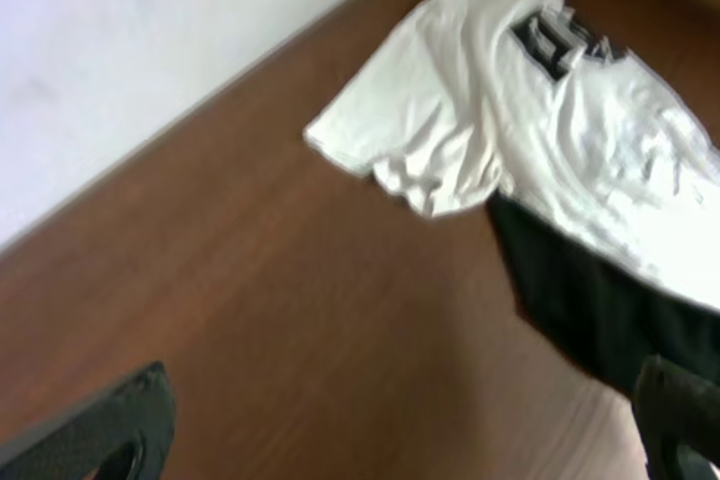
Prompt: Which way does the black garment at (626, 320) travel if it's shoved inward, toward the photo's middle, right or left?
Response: left

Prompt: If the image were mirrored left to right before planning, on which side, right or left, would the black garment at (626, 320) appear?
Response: left

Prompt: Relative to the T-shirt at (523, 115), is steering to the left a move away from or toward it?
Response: away from

